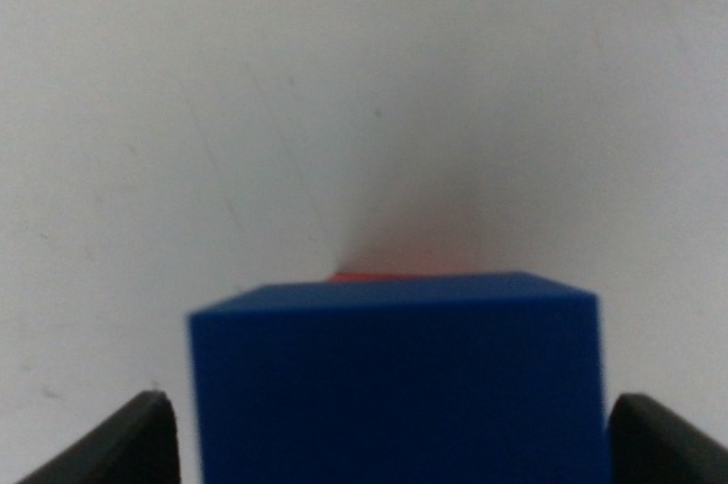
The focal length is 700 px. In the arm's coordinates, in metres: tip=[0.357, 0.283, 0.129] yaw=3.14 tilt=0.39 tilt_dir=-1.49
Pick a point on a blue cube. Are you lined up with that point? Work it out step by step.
Blue cube: at (402, 406)
Spot straight below the gripper: (378, 459)
Error right in the picture ≈ 0.004 m
Error up in the picture ≈ 0.009 m
Picture right, in the arm's axes = (cos(yaw), sin(yaw)) = (cos(3.14), sin(3.14)) = (-1.000, 0.002)
Picture up, in the arm's axes = (-sin(yaw), cos(yaw)) = (-0.002, -1.000)
Move = error right * picture right + error up * picture up = 0.004 * (-1.000, 0.002) + 0.009 * (-0.002, -1.000) = (-0.004, -0.009) m
New position = tip + move = (0.357, 0.283) + (-0.004, -0.009) = (0.353, 0.274) m
Distance to move = sqrt((-0.004)^2 + (-0.009)^2) = 0.010 m
Lined up (within 0.02 m)? 0.010 < 0.02, so yes
